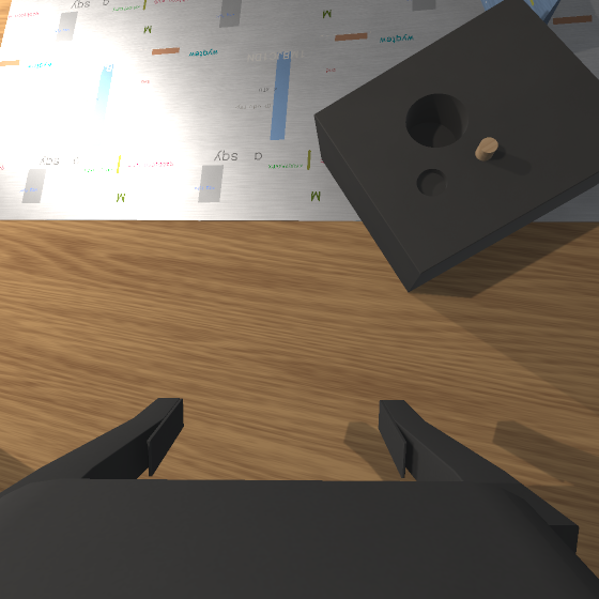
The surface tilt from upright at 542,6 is 11 deg.
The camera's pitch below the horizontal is 76 deg.
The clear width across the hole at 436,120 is 3.4 cm.
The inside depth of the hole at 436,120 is 2.6 cm.
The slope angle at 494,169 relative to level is 0 deg.
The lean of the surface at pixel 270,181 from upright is 90 deg.
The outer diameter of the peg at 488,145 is 0.9 cm.
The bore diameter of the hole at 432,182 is 1.6 cm.
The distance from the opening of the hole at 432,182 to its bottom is 0.4 cm.
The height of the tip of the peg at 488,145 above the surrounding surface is 0.8 cm.
